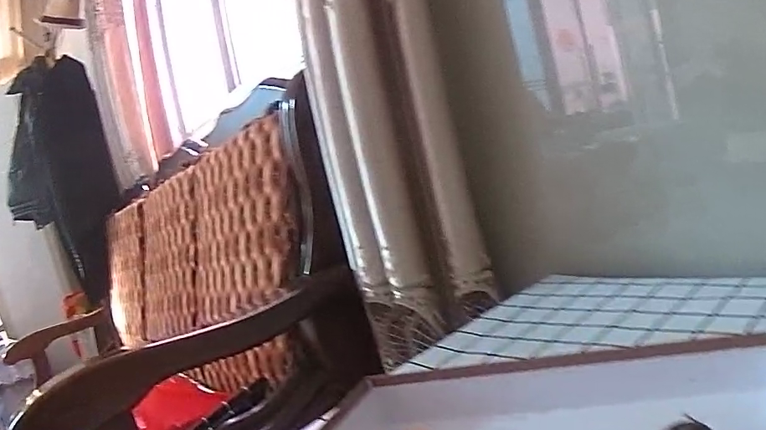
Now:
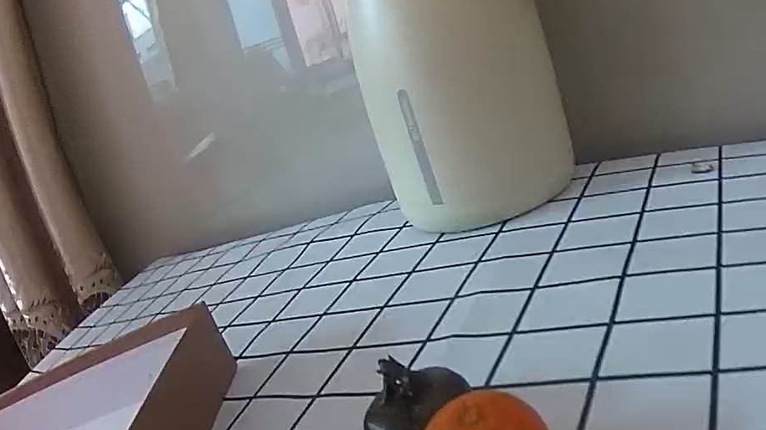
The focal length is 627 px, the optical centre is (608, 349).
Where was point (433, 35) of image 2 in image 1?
out of view
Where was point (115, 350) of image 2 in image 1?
[662, 352]
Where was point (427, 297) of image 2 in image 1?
out of view
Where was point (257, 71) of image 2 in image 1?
[716, 138]
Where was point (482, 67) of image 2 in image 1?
out of view
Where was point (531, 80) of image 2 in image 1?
out of view
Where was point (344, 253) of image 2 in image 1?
out of view
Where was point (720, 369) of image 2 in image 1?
out of view
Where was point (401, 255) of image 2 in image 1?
out of view
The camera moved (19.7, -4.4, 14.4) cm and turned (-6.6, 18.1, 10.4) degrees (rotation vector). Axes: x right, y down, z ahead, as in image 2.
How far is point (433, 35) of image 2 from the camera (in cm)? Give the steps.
Match in image 1: out of view, so can't triangulate
Estimated depth ≈ 33.6 cm
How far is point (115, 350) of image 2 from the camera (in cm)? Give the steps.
Match in image 1: (662, 352)
Lens distortion: too large to triangulate
Estimated depth ≈ 29.6 cm
